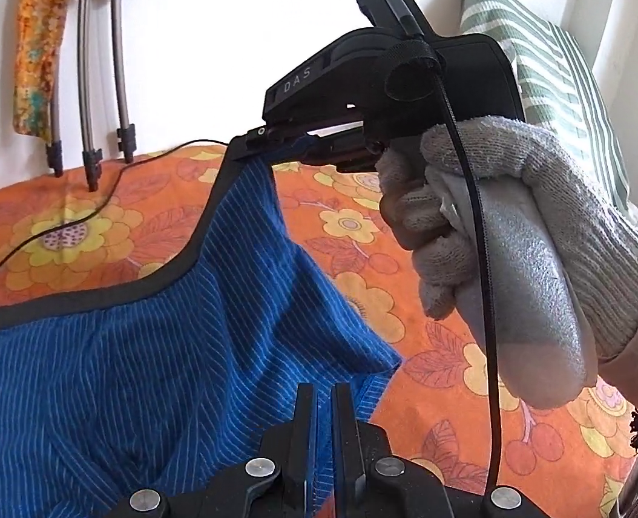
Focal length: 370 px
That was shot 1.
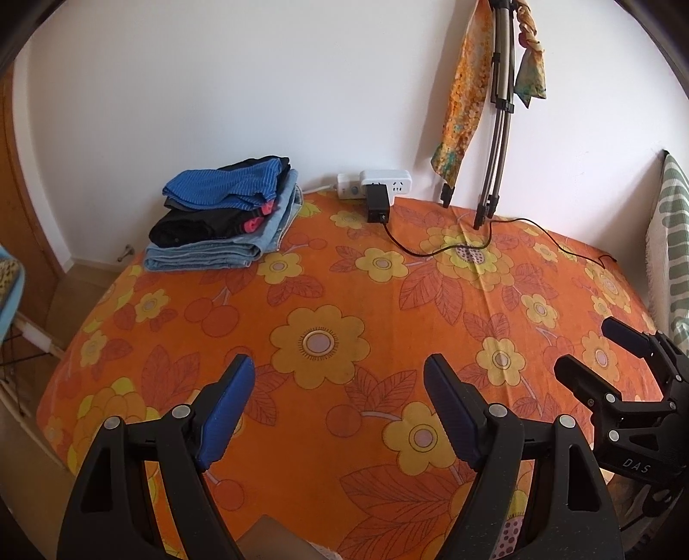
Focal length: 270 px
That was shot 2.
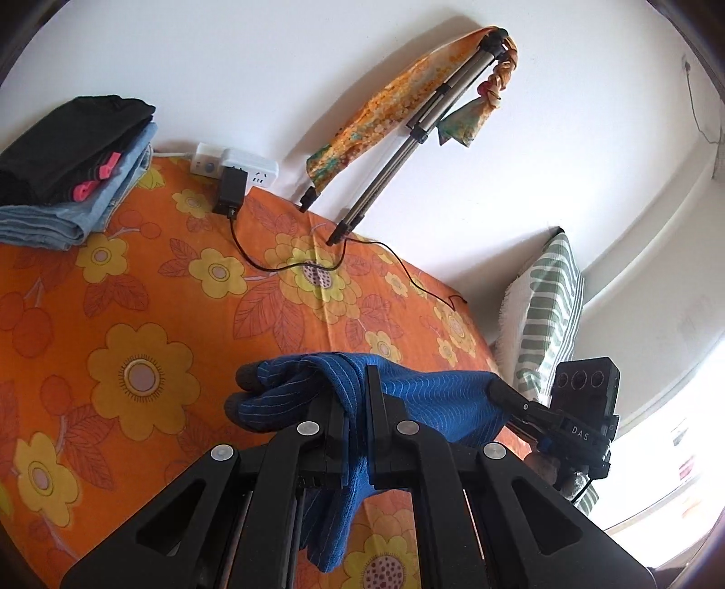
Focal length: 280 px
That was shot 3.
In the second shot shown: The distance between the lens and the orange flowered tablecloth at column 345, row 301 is 31.7 centimetres.
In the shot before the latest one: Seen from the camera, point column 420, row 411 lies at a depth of 21.5 centimetres.
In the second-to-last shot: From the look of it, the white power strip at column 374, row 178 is 44.2 centimetres from the camera.
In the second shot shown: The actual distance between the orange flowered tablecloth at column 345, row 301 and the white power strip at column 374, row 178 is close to 25.0 centimetres.
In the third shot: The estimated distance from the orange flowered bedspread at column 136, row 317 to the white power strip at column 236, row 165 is 26.1 centimetres.
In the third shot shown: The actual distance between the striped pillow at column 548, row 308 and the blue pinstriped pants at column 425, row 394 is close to 76.4 centimetres.
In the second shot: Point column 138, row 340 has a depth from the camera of 26.7 centimetres.
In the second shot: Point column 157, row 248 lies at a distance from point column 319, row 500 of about 42.1 centimetres.
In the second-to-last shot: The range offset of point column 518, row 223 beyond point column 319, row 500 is 34.2 centimetres.
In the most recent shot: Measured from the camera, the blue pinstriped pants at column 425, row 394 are 14.6 centimetres away.
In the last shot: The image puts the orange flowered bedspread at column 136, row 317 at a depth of 19.5 centimetres.
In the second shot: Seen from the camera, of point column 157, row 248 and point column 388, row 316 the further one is point column 157, row 248.
